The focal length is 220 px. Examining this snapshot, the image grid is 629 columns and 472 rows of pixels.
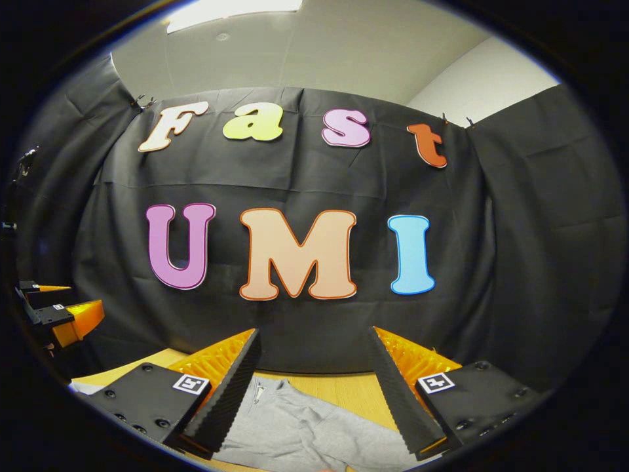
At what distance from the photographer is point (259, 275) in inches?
24.38

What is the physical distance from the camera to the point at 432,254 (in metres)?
0.68

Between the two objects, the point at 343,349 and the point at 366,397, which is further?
the point at 343,349

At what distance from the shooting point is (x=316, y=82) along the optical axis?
5.692ft

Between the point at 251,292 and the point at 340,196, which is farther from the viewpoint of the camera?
the point at 340,196

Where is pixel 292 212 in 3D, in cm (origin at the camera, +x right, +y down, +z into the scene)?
(-7.0, -8.5, 67.1)

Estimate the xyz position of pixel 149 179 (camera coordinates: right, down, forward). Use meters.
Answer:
(-0.563, -0.222, 0.531)

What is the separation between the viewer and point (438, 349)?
1.905 ft

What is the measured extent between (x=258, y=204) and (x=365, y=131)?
58.0 cm

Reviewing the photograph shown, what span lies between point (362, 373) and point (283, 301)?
42.3cm

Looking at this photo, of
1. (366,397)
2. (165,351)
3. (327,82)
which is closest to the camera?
(366,397)

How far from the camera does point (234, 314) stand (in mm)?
599

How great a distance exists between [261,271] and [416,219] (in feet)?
1.91

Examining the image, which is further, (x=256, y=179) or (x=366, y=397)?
(x=256, y=179)

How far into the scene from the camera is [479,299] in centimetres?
62.6

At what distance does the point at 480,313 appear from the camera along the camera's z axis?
1.998ft

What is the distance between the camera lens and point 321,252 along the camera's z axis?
65.2 centimetres

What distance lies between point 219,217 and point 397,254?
60.2 cm

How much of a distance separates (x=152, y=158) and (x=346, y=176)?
0.72 metres

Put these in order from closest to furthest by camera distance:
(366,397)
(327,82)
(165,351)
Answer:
(366,397)
(165,351)
(327,82)

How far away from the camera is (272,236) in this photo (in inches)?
25.31

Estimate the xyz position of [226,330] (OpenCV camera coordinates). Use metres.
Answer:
(-0.293, 0.353, 0.588)

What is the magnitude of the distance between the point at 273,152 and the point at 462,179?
0.85 meters
